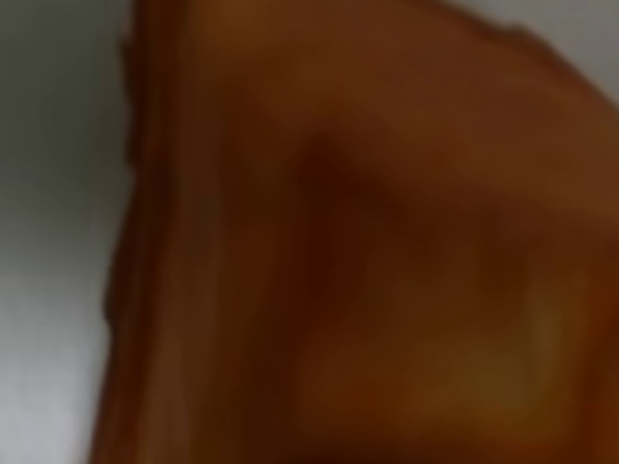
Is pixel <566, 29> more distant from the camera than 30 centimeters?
no
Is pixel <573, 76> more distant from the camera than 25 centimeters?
no
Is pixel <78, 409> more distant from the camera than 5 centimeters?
yes
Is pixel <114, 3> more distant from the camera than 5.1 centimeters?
yes
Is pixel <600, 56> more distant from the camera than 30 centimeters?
no
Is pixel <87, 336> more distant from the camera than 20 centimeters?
no
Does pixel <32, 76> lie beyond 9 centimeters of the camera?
yes
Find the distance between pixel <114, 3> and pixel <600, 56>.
Measured point to point, pixel <114, 3> and pixel <600, 56> are 4.2 centimeters apart.
